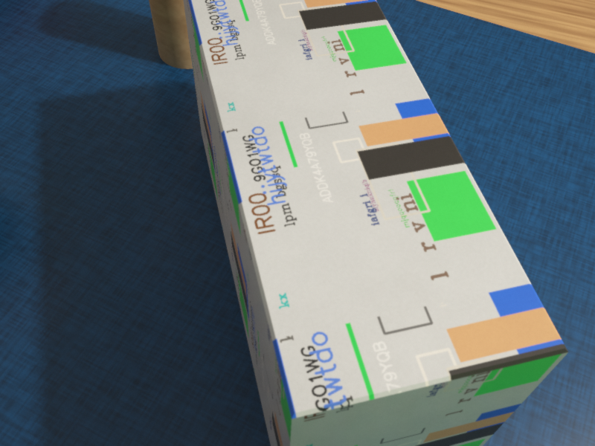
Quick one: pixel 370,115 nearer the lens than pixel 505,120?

yes

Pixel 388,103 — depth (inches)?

7.2 in

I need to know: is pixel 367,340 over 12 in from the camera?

no

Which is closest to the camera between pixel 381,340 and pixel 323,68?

pixel 381,340

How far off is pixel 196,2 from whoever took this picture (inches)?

8.3 in

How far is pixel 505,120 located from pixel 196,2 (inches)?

7.1 in

